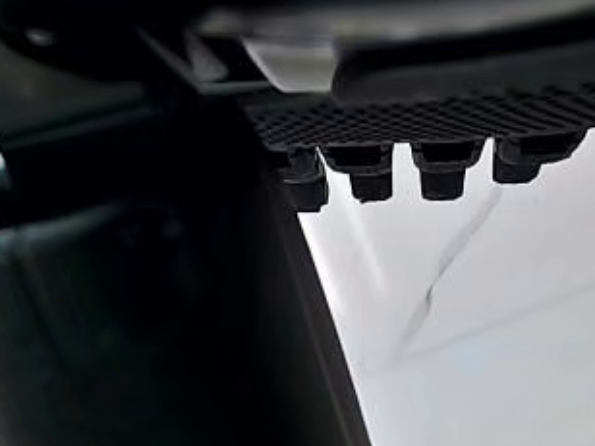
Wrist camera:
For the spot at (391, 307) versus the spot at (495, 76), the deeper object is the spot at (391, 307).
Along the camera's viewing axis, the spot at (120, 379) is 5.1 centimeters out.
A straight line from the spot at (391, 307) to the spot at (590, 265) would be 19.0 centimeters long.
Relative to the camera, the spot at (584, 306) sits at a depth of 49.6 centimeters.
